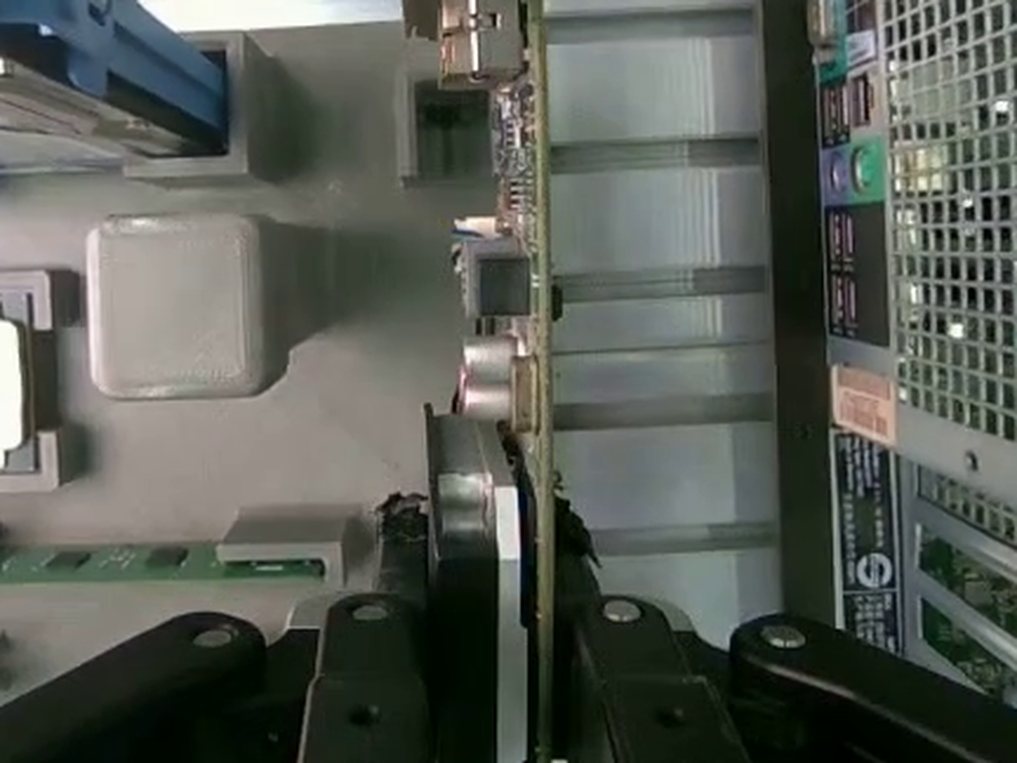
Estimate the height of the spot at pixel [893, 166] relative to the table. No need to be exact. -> It's 6cm up.
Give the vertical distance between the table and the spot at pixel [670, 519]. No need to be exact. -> Its height is 0cm.
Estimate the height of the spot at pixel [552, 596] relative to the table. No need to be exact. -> Its height is 17cm.
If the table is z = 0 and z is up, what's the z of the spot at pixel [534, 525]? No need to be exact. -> It's 16cm up.
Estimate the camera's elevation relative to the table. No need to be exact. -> The camera is at 29cm.
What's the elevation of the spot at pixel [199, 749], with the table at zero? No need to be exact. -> Its height is 19cm.
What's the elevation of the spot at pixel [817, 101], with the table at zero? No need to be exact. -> Its height is 2cm.
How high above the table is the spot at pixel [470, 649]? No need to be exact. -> It's 17cm up.
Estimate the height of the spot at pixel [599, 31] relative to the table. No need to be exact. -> It's 0cm up.
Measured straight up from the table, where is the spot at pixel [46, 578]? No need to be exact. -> It's 3cm up.
